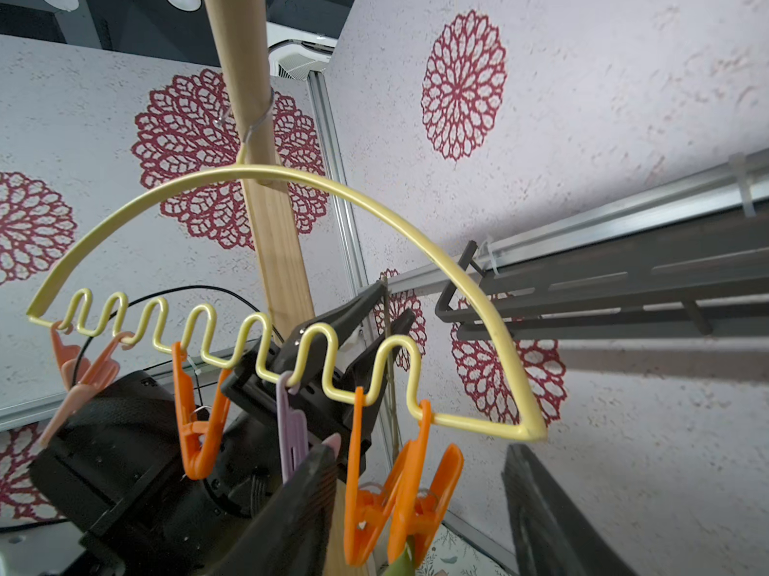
sideways offset of the orange clothespin @ (194, 457) from fingertips (centimeters; count right as positive) ... -13.2
the orange clothespin @ (194, 457) z-depth (centimeters) ... 19.0
